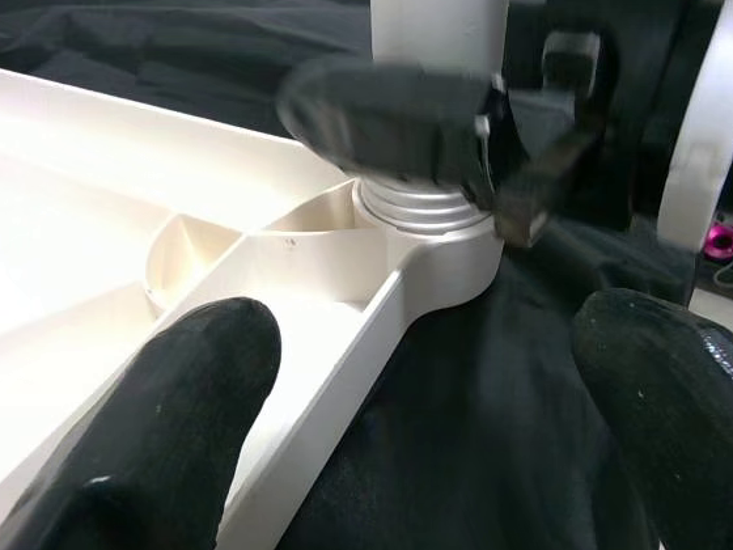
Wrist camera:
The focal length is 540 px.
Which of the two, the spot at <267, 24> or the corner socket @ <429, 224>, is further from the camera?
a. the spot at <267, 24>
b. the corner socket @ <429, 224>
a
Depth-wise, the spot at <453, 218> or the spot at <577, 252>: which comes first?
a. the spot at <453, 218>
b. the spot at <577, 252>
a
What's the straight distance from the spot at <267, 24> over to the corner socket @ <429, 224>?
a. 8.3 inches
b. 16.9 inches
a
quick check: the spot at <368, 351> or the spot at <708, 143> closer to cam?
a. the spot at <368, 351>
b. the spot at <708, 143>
b
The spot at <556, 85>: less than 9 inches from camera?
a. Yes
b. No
a
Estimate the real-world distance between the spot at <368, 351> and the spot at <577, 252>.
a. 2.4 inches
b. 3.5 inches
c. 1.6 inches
b
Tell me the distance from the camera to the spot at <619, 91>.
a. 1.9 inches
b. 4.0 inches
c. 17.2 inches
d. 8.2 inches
b
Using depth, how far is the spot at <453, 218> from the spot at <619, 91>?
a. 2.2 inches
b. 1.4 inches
a
